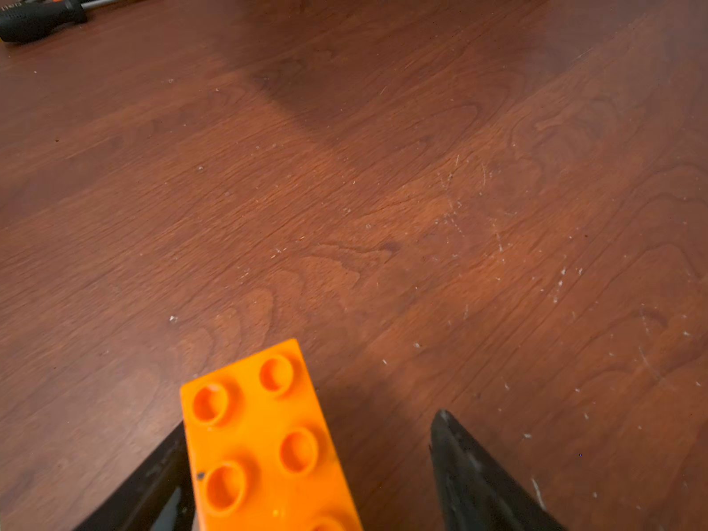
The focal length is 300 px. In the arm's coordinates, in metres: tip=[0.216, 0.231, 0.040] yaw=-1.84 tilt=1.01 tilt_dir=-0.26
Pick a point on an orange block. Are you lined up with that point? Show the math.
Orange block: at (264, 463)
Where the gripper would land, going straight down: (321, 430)
Offset right in the picture ≈ -0.011 m
Offset up in the picture ≈ -0.007 m
Picture right, in the arm's axes = (cos(yaw), sin(yaw)) = (cos(-1.84), sin(-1.84)) = (-0.266, -0.964)
Picture up, in the arm's axes = (-sin(yaw), cos(yaw)) = (0.964, -0.266)
Move = offset right · picture right + offset up · picture up = -0.011 · (-0.266, -0.964) + (-0.007) · (0.964, -0.266) = (-0.004, 0.012) m
Goal = tip + move = (0.216, 0.231) + (-0.004, 0.012) = (0.212, 0.243) m
Length of the move = √((-0.004)² + 0.012²) = 0.013 m
Lined up (within 0.02 m)? 0.013 < 0.02, so yes
